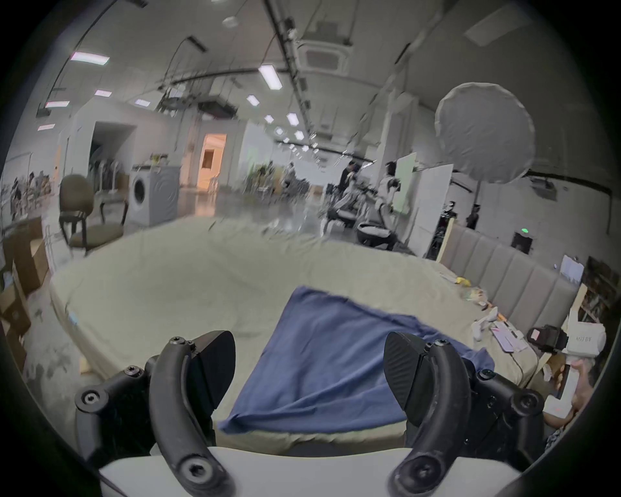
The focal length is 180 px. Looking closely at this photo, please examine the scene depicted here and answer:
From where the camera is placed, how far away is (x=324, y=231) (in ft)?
12.186

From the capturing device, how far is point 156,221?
6.250 ft

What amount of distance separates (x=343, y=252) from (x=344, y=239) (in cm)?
228.6

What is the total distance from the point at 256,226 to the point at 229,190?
20.630 feet

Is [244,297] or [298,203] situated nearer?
[244,297]

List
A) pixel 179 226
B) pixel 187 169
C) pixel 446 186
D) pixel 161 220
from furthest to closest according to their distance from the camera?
1. pixel 187 169
2. pixel 446 186
3. pixel 161 220
4. pixel 179 226

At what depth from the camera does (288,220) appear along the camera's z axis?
3.942 m

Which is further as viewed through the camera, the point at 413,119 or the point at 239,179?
the point at 239,179

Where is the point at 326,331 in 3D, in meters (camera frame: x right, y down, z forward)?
(0.039, 0.203, 0.423)

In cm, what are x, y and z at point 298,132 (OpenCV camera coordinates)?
(-52.2, -496.6, 679.3)

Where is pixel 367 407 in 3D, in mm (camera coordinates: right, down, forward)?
(103, 288, 243)

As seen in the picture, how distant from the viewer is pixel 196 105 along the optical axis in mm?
4713

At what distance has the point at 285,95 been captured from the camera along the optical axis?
543.7 centimetres

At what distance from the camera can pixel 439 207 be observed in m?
2.514

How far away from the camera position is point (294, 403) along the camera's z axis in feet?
0.771

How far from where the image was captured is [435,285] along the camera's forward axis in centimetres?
84.1

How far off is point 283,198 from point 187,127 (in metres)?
4.918

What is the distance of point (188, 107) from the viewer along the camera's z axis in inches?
183.67

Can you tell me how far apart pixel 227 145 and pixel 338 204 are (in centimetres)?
514.8

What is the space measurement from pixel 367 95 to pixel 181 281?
7833 mm

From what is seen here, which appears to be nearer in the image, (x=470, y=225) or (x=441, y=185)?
(x=441, y=185)

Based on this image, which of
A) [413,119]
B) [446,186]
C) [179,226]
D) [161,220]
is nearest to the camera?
[179,226]

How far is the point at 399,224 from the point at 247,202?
166.50 inches
